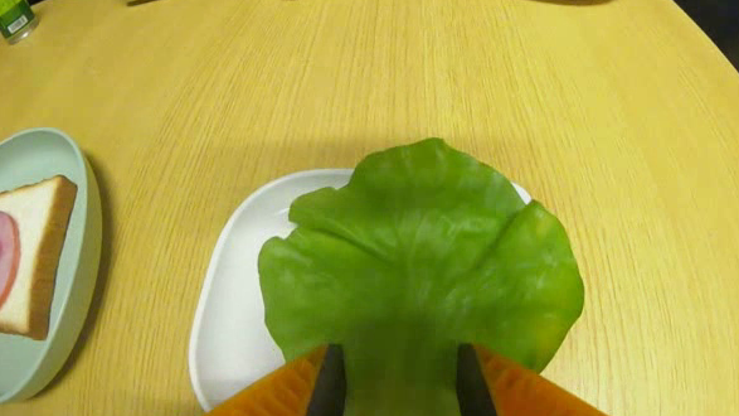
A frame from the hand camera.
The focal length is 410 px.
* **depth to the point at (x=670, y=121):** 0.211 metres
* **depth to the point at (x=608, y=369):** 0.138 metres
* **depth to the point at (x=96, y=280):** 0.187 metres
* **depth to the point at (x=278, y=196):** 0.200 metres
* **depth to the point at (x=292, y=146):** 0.225 metres
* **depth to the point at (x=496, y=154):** 0.208 metres
